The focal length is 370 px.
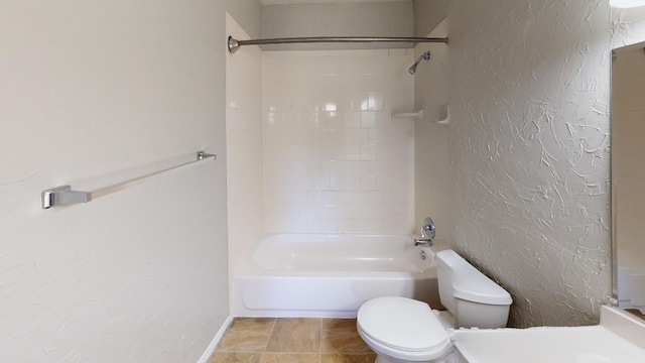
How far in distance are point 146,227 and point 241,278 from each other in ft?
3.74

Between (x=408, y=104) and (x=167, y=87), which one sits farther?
(x=408, y=104)

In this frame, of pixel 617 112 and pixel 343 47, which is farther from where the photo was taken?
pixel 343 47

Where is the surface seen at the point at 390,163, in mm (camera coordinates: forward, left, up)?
(3238, -596, 155)

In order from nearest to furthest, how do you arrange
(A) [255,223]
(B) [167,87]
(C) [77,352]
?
(C) [77,352] → (B) [167,87] → (A) [255,223]

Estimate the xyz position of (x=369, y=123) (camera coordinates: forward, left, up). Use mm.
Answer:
(3215, -408, 504)

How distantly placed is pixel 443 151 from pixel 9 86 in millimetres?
2156

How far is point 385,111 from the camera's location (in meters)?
3.20

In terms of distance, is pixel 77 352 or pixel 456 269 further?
pixel 456 269

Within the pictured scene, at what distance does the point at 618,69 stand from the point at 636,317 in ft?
2.25

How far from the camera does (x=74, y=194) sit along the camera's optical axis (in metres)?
0.91

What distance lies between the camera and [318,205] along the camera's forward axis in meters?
3.28

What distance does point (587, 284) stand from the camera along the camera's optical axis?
1.17 metres

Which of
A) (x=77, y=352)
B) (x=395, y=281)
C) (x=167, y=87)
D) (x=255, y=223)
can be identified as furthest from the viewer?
(x=255, y=223)

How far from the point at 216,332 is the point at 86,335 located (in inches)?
45.4

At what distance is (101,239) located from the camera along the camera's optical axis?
1.09m

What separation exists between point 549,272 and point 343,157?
208 centimetres

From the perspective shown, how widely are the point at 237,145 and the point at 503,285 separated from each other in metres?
1.75

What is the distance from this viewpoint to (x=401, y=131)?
321cm

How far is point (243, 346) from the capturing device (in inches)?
82.6

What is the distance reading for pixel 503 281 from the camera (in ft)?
5.37

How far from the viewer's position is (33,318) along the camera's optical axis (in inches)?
33.7

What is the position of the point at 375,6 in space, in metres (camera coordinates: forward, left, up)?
(3.14, -0.45, 1.49)
